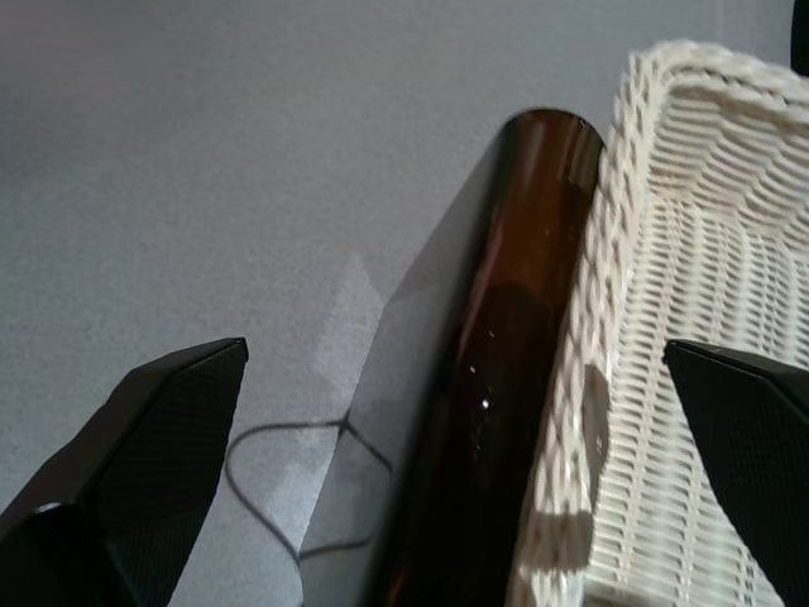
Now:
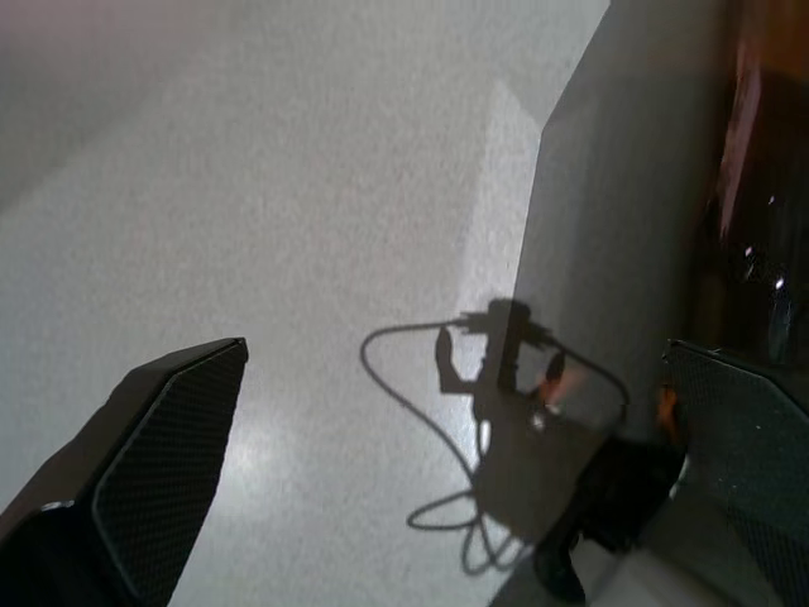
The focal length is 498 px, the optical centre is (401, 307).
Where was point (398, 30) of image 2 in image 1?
[275, 189]
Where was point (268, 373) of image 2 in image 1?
hidden
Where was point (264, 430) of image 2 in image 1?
hidden
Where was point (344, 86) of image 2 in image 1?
[213, 226]
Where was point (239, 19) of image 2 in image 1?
[127, 139]
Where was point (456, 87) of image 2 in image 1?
[317, 251]
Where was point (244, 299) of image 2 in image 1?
[52, 418]
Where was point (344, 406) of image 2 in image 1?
hidden
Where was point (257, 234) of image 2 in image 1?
[86, 351]
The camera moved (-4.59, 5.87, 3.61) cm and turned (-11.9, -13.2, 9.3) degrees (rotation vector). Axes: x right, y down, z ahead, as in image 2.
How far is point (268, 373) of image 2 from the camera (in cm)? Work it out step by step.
In image 1: hidden, so can't triangulate
Depth by eye ≈ 55.8 cm
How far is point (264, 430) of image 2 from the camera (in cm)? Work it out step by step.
In image 1: hidden, so can't triangulate
Depth by eye ≈ 55.2 cm
